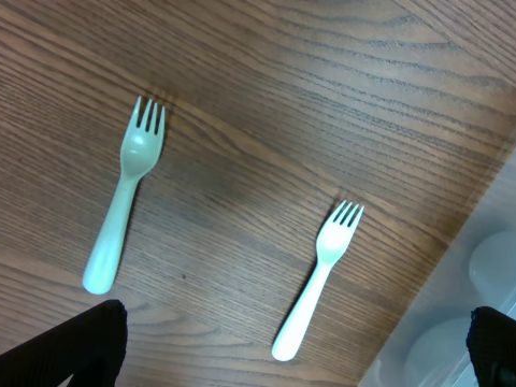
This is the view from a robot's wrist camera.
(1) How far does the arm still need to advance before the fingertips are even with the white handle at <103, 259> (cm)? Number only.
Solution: 14.0
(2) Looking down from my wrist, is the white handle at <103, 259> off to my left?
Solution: yes
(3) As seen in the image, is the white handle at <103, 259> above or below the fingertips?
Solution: above
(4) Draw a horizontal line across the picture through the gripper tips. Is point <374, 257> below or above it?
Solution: above
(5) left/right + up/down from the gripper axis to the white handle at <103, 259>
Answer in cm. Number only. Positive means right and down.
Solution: -14.6, 8.5
